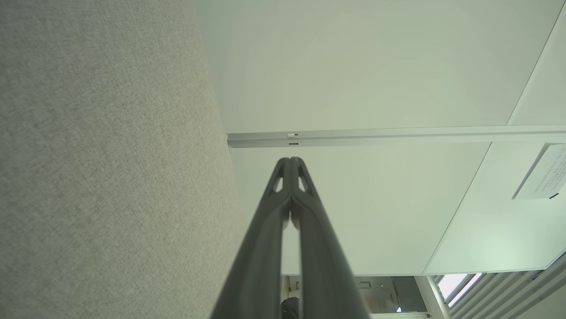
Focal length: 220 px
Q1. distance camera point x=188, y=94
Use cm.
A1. about 26.1 centimetres

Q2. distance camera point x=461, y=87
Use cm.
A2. about 62.9 centimetres

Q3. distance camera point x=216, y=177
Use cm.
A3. about 33.5 centimetres

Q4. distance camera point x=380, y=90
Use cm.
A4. about 62.3 centimetres

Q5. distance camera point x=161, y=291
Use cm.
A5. about 19.9 centimetres

